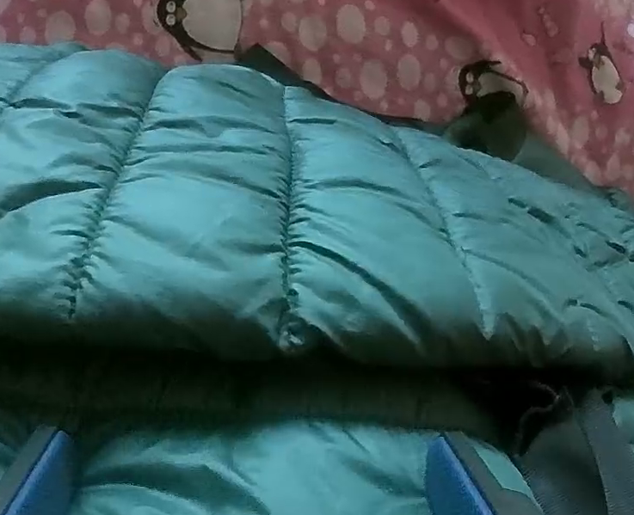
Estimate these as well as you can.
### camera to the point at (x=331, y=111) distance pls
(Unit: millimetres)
206 millimetres

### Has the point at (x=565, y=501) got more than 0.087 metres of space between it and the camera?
yes

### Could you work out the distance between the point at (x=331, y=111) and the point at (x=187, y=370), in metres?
0.130 metres

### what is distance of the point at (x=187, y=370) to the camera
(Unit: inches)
4.4 inches

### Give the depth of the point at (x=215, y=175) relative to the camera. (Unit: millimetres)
142 millimetres

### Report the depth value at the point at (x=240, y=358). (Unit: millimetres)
115 millimetres

